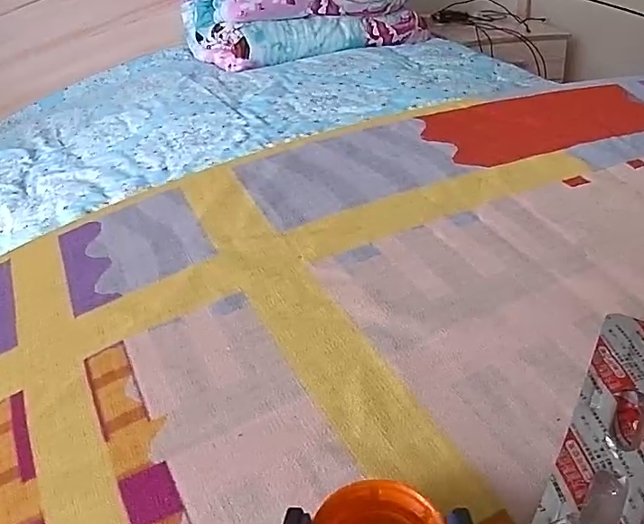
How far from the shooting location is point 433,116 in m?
0.306

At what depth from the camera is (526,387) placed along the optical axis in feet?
0.509

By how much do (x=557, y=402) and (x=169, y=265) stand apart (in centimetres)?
15.3

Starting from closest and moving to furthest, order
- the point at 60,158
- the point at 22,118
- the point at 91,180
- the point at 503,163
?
the point at 503,163, the point at 91,180, the point at 60,158, the point at 22,118

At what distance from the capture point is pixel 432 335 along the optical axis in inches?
6.86

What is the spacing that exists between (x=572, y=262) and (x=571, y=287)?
16mm

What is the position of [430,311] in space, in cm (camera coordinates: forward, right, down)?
(18.4, 3.6, 1.6)

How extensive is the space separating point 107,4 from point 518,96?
5.147 feet

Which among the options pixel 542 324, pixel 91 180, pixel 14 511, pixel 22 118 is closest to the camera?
pixel 14 511

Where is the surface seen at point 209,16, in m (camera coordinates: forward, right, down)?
(1.476, -0.331, -0.721)

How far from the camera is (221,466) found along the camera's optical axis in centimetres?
14.3

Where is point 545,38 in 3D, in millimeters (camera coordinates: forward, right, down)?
(1786, 763, -850)

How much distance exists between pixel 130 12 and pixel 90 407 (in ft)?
5.575

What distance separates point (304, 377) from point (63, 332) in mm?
98

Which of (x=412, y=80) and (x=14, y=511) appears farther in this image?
(x=412, y=80)

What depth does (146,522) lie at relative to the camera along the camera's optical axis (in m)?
0.131

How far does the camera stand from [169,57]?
5.227 feet

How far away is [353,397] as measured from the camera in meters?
0.158

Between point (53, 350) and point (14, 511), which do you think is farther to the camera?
point (53, 350)

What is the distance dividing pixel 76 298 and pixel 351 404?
0.123m

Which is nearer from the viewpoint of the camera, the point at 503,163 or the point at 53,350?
the point at 53,350

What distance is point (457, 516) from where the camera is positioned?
105 mm

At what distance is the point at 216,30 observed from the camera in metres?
1.437
